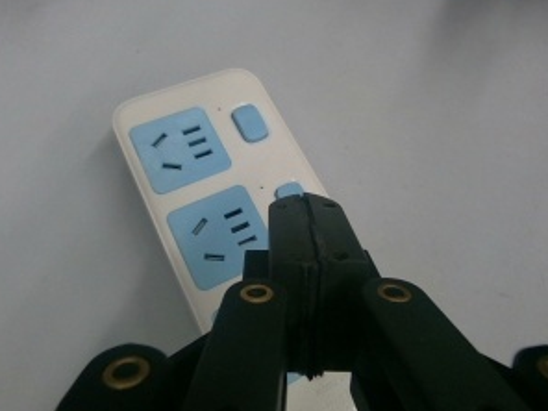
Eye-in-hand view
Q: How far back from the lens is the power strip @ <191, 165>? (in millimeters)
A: From where the picture was taken, the power strip @ <191, 165> is about 166 millimeters away.
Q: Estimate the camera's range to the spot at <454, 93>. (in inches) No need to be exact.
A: The distance between the lens and the spot at <454, 93> is 10 inches.
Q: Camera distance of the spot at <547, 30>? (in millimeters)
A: The camera sees the spot at <547, 30> at a depth of 276 millimeters.
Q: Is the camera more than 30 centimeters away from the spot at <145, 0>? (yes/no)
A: no
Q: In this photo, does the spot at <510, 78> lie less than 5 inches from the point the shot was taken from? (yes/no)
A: no
